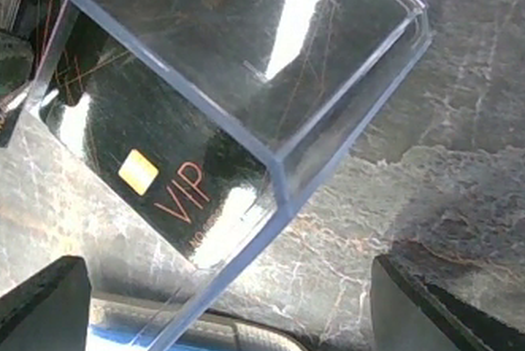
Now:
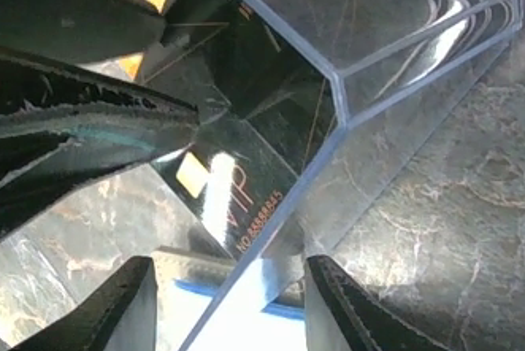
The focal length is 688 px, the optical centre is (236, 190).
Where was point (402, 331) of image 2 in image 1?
on the gripper
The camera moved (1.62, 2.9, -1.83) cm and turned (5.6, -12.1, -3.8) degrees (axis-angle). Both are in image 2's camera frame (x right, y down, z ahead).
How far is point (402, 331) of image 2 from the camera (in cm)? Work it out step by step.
In image 1: it moves with the camera, so can't triangulate
Depth ≈ 10.0 cm
